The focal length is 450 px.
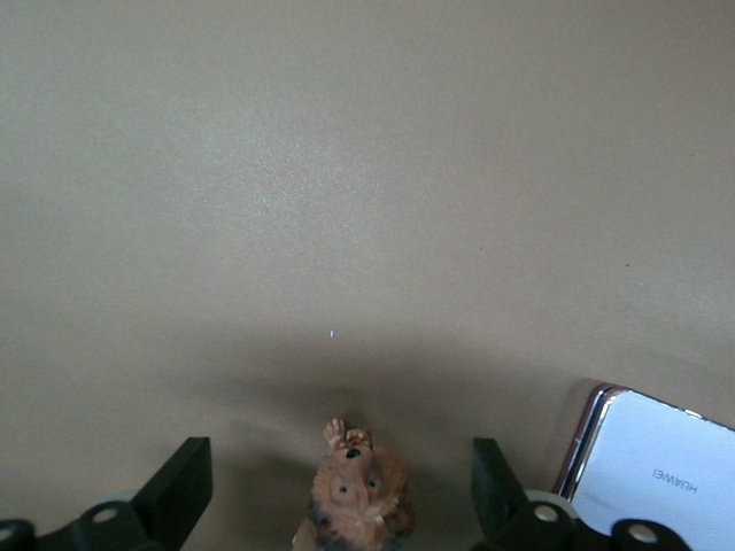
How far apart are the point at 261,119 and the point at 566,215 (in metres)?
0.139

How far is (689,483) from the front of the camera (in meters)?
0.185

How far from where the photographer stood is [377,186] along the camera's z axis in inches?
7.56

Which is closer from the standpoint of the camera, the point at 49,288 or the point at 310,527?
the point at 310,527

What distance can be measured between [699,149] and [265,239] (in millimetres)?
195

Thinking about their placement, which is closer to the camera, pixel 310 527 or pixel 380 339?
pixel 310 527

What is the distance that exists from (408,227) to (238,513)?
0.144 m

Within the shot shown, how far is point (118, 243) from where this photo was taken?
0.619 ft

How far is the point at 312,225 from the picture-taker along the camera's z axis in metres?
0.191

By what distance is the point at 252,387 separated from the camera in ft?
0.627

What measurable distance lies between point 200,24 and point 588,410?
0.774ft

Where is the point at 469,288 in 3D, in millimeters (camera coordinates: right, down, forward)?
(43, 4, 194)

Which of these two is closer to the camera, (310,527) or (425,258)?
(310,527)

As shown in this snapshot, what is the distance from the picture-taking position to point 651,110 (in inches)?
7.68

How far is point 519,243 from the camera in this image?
0.636 feet

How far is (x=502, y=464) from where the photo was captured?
130mm

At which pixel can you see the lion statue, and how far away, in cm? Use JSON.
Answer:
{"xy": [350, 488], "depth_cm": 12.3}

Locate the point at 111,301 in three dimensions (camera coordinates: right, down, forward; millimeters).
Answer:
(-111, 9, 189)
